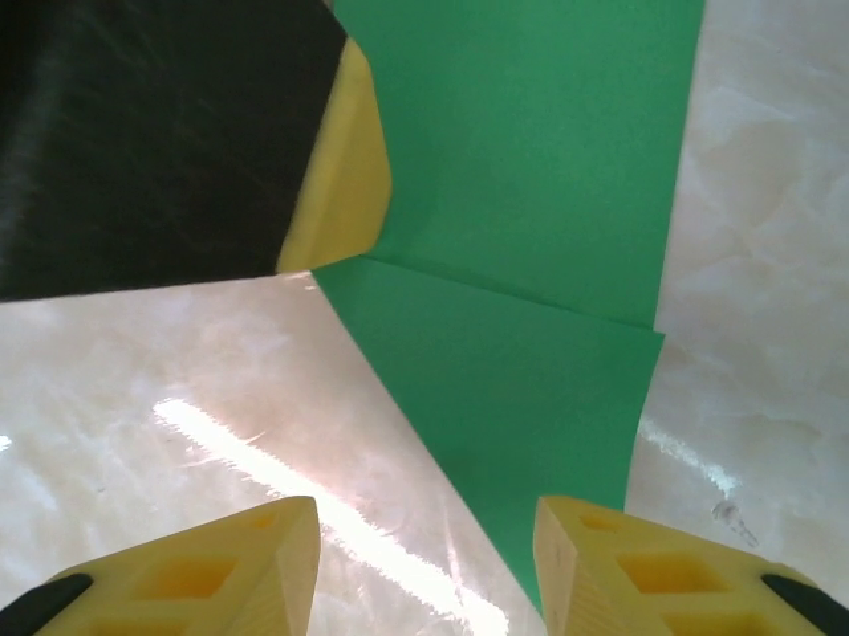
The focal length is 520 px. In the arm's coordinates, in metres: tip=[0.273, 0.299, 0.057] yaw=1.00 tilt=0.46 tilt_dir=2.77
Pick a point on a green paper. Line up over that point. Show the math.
Green paper: at (520, 391)
Spot straight below the gripper: (443, 453)
Offset right in the image ≈ 0.020 m
Offset up in the image ≈ 0.017 m
Image right, in the arm's axes = (cos(yaw), sin(yaw)) = (cos(1.00), sin(1.00)) = (0.540, 0.841)
Image up, in the arm's axes = (-sin(yaw), cos(yaw)) = (-0.841, 0.540)
Move = offset right × image right + offset up × image up = 0.020 × (0.540, 0.841) + 0.017 × (-0.841, 0.540) = (-0.003, 0.026) m
Target = tip + move = (0.273, 0.299) + (-0.003, 0.026) = (0.270, 0.325) m
Length of the move = √((-0.003)² + 0.026²) = 0.026 m
Lined up to begin with (within 0.02 m)? 0.026 ≥ 0.02, so no
